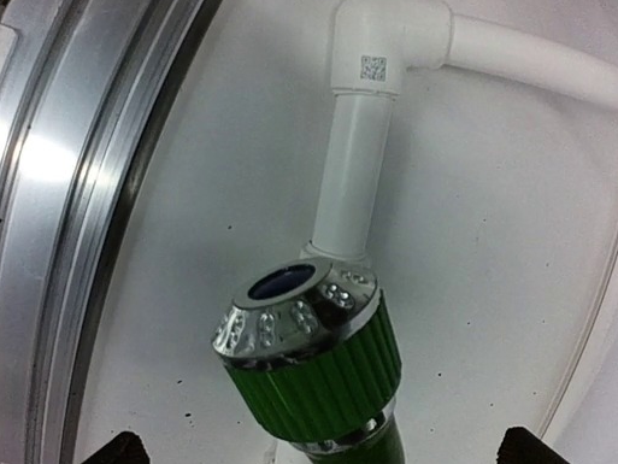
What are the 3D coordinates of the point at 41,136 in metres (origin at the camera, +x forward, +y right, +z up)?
(0.130, -0.099, 0.036)

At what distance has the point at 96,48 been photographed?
5.11 inches

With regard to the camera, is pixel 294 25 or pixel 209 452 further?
pixel 209 452

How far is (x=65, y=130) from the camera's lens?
0.13 m

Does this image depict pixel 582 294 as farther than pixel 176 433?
Yes

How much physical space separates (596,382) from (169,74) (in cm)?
75.2

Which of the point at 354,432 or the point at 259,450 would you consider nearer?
the point at 354,432

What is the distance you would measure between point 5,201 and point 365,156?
14.9cm

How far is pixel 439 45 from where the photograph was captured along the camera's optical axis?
0.16 m

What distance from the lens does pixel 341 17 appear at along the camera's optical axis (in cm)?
16.1

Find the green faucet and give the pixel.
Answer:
(315, 380)

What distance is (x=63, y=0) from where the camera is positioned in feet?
0.39

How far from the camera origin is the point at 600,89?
165 millimetres

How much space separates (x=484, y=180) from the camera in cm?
25.7

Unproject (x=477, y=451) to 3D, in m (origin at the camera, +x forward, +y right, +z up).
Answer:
(0.389, 0.186, -0.242)

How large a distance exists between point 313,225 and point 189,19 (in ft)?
0.37

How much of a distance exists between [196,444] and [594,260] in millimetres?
430

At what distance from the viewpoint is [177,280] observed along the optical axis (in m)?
0.18
